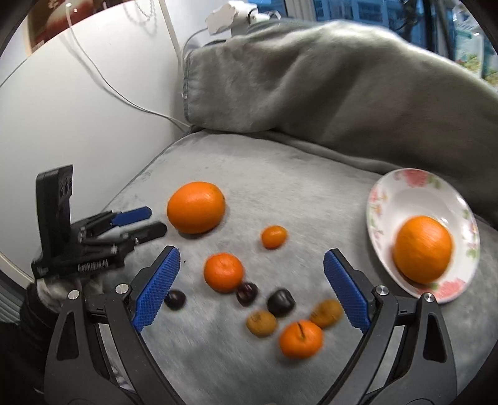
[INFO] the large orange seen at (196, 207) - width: 2.9 inches
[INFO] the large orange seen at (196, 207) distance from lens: 8.4 inches
